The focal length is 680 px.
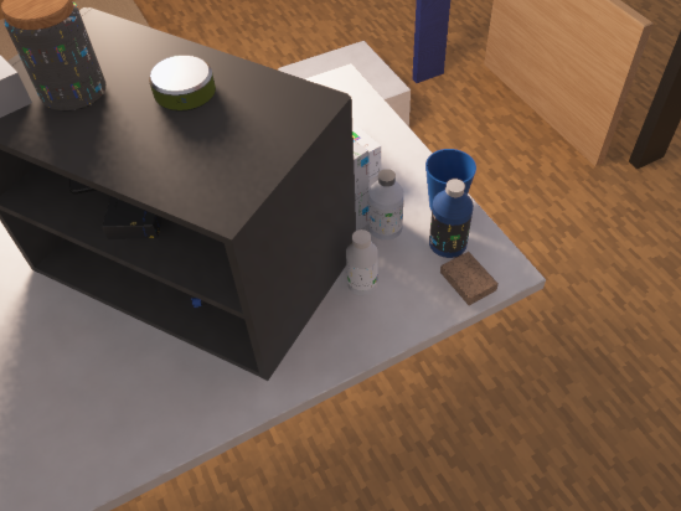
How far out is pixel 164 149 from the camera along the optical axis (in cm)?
90.9

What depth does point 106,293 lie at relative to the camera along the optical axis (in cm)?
117.9

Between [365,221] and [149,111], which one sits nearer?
[149,111]

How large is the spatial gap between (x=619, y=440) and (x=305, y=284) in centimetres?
122.2

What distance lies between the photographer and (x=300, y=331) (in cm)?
112.7

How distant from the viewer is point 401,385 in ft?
6.492

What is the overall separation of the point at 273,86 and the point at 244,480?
1.197 meters

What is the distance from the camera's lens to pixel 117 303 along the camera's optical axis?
1.165 meters

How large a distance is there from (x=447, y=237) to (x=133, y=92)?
0.547 meters

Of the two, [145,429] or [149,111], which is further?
[145,429]

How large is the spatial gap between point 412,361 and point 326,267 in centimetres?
97.5

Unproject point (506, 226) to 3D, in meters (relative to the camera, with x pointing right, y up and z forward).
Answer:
(0.579, 0.101, 2.340)

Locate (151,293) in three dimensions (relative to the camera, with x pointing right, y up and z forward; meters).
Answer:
(-0.315, -0.064, 1.175)

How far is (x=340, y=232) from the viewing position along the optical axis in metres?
1.125

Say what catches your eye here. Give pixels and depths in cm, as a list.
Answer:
- box (469,278): 115.6 cm
- bottle (386,206): 117.4 cm

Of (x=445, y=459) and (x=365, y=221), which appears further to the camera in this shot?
(x=445, y=459)

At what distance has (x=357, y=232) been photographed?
109.4cm

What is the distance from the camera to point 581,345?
203.2cm
